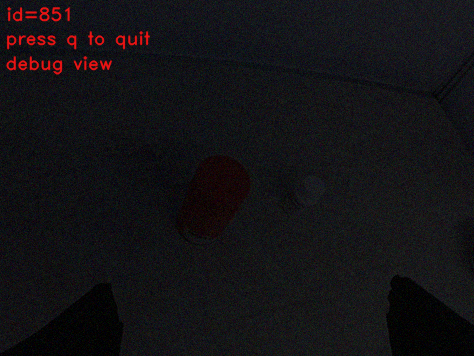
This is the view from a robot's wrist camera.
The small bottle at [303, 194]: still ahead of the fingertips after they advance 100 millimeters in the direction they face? Yes.
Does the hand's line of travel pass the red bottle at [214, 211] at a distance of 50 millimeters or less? No.
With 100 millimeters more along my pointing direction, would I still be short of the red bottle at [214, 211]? Yes.
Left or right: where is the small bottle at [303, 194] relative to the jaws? Right.
